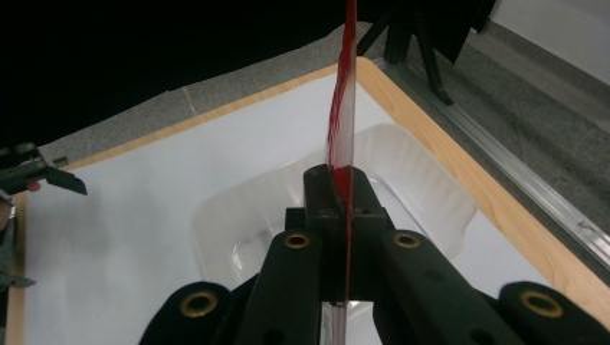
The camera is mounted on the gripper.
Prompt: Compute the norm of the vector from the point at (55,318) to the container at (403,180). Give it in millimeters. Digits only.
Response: 405

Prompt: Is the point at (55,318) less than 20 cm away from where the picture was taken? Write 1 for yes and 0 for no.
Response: 0

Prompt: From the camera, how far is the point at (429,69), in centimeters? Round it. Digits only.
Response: 134

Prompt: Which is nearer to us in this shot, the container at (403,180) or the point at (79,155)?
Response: container at (403,180)

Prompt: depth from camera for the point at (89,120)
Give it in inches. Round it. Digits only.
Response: 51

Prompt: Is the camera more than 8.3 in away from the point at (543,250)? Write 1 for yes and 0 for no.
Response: 1

